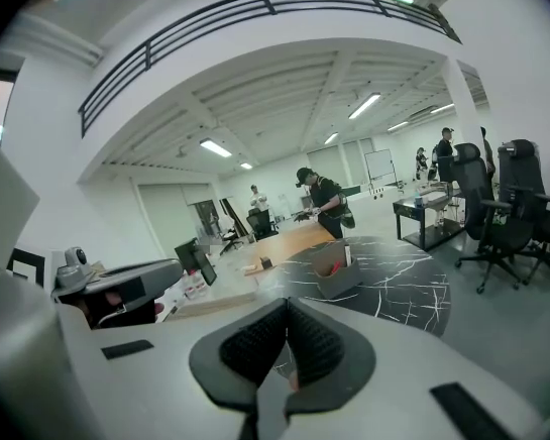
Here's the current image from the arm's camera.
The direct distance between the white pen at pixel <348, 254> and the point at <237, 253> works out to 453 cm.
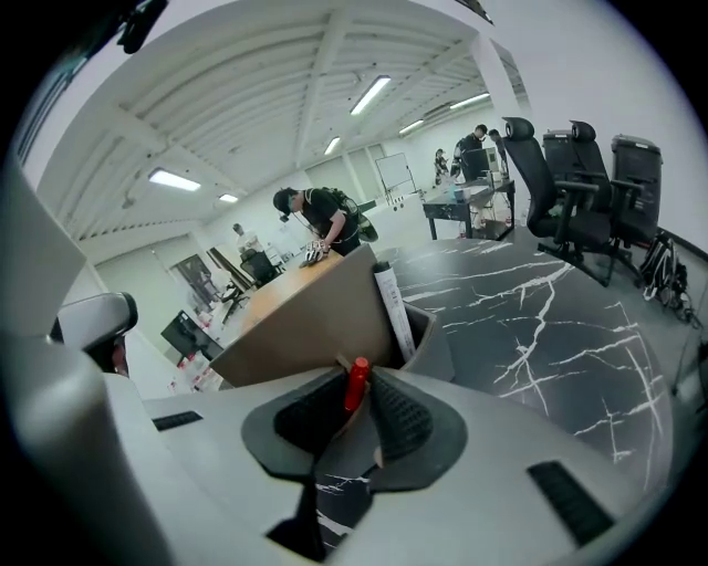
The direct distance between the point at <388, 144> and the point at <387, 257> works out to 682 cm.
